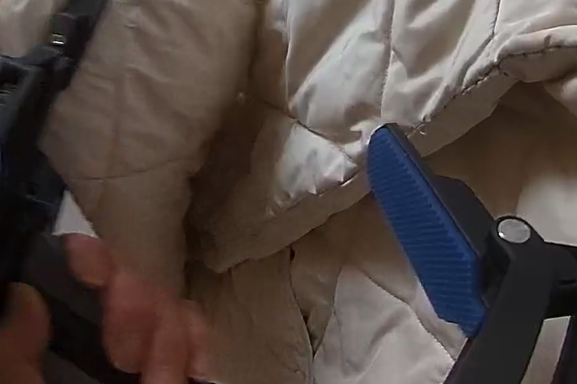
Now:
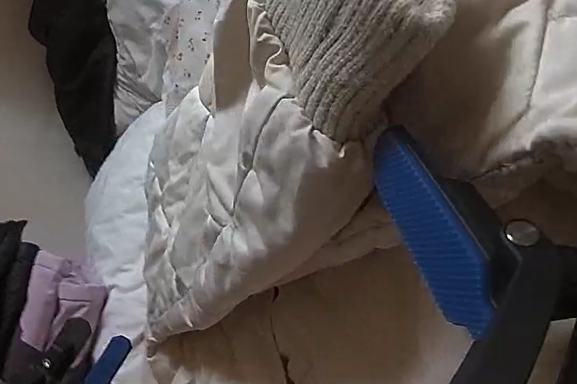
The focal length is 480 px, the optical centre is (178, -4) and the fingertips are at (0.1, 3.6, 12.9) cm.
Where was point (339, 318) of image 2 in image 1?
[354, 267]
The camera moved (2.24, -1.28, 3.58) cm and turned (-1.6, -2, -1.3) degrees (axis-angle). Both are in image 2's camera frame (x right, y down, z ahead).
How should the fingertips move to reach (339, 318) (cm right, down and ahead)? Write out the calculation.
Same point in image 1: (354, 267)
Lens distortion: too large to triangulate
Depth ≈ 16.8 cm
Right of the camera ≈ 7.1 cm
Down from the camera ≈ 14.3 cm
From the fingertips = (right, down, depth) - fingertips = (7.1, 14.3, 16.8) - (0.1, 3.6, 12.9) = (7.0, 10.7, 3.9) cm
Between the fingers? no
